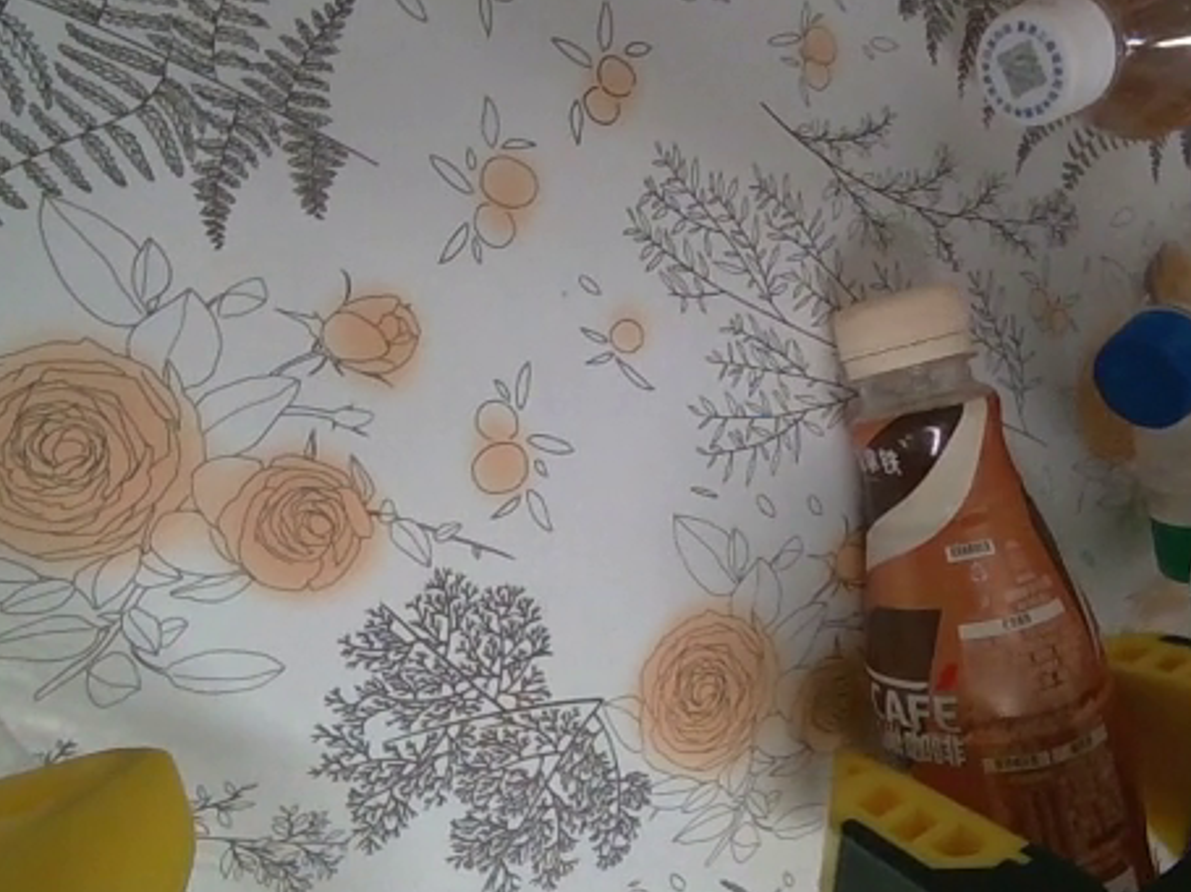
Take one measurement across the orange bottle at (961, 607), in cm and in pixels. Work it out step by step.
Actual size ≈ 4.9 cm
Opposite edges: (868, 632), (1068, 579)
Size in pixels = √((1068 − 868)² + (632 − 579)²) = 207 px
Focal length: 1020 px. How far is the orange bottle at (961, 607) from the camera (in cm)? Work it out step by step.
Distance from the camera = focal length × actual size ÷ size in pixels = 1020 × 4.9 ÷ 207 = 24.1 cm
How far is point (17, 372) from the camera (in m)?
0.174
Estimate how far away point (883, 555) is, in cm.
25.1
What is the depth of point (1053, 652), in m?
0.234
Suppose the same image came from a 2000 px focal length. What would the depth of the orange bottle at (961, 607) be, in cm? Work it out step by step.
Distance from the camera = focal length × actual size ÷ size in pixels = 2000 × 4.9 ÷ 207 = 47.3 cm
